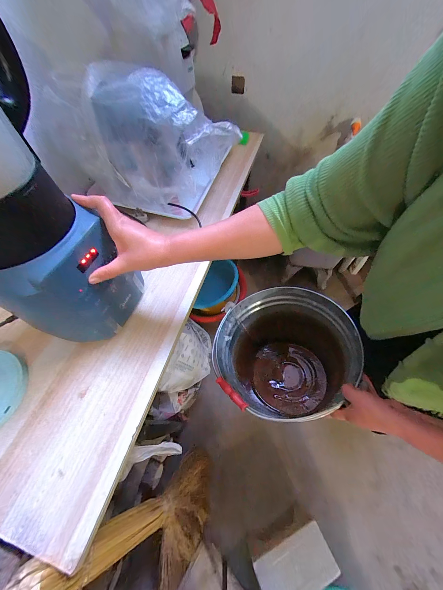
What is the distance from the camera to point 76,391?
1.211 feet

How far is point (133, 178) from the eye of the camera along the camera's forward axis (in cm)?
50.4

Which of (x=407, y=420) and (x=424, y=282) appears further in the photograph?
(x=407, y=420)

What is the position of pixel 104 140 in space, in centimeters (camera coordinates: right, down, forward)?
(-24.3, -32.1, 44.4)

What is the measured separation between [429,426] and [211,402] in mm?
857

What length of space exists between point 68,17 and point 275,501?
1.56 m

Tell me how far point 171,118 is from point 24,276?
14.81 inches

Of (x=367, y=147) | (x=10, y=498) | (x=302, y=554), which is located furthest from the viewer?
(x=302, y=554)

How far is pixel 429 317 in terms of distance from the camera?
273 millimetres

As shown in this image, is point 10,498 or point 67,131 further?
point 67,131

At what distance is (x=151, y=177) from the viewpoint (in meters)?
0.49

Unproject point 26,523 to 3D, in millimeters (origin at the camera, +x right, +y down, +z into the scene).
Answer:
(-260, 305, 285)

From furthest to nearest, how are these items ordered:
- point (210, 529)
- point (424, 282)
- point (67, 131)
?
point (210, 529) > point (67, 131) > point (424, 282)

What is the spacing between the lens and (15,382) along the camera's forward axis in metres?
0.36

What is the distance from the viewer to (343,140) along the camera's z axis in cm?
93.0

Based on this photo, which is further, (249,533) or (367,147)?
(249,533)

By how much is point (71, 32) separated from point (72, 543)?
1030 millimetres

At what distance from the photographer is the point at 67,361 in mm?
396

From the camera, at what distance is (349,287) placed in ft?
3.97

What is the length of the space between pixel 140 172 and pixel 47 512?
24.30 inches

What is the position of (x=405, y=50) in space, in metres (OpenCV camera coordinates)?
(0.657, -0.877, 0.763)

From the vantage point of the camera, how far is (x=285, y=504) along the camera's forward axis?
2.647 feet

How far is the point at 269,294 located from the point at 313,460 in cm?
79.4
